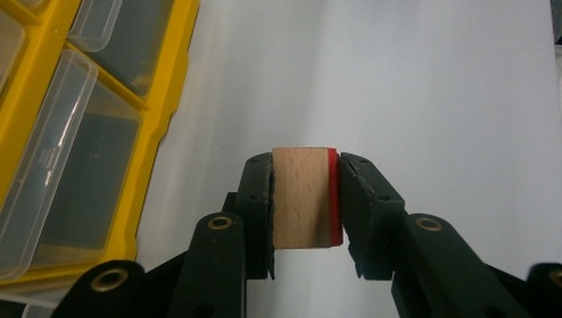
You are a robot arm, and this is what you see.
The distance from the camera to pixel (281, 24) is 26.9 cm.
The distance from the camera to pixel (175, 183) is 23.9 cm.
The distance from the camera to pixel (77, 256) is 18.1 cm.
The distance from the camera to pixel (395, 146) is 22.6 cm.
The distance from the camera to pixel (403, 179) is 21.9 cm.
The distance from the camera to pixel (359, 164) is 8.7 cm.
